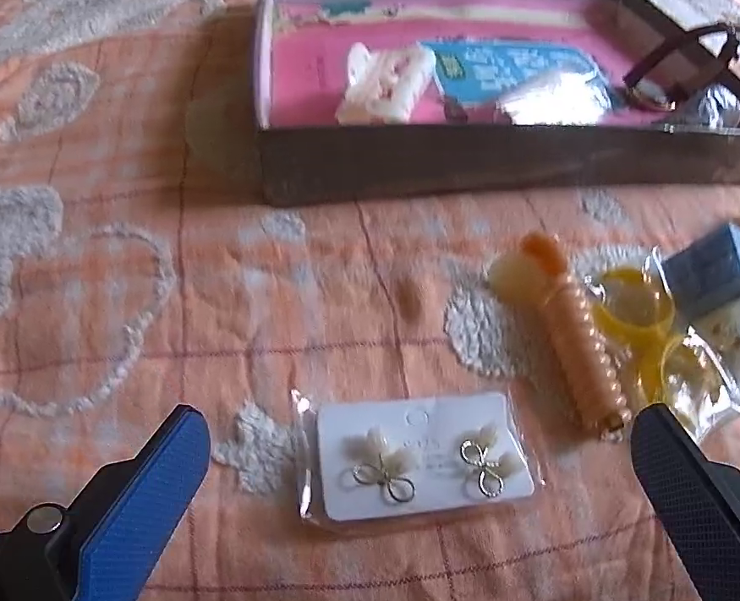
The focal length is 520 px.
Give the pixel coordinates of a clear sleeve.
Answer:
[423, 467]

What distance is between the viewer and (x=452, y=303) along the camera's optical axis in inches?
7.64

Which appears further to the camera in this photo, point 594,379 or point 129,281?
point 129,281

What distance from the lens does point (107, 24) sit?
0.329m

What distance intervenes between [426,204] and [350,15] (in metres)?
0.203

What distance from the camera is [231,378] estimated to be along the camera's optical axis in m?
0.173

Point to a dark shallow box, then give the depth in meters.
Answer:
(503, 159), 0.212 meters

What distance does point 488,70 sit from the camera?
0.936 feet

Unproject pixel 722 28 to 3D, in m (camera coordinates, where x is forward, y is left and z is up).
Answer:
(0.233, -0.214, 0.166)

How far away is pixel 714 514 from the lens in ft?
0.226

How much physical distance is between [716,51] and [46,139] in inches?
21.17

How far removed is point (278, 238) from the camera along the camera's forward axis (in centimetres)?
20.5

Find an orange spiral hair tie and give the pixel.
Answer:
[575, 345]

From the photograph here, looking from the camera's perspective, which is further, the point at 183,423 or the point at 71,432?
the point at 71,432

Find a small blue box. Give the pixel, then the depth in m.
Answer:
[710, 264], 0.180 m

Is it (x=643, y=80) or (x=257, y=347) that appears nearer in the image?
(x=257, y=347)

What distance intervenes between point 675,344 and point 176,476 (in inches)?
7.02

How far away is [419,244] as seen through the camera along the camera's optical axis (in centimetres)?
20.7

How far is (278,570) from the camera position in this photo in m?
0.141

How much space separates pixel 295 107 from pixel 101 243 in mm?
123

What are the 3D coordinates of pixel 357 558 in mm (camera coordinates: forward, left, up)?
(144, 5, -78)
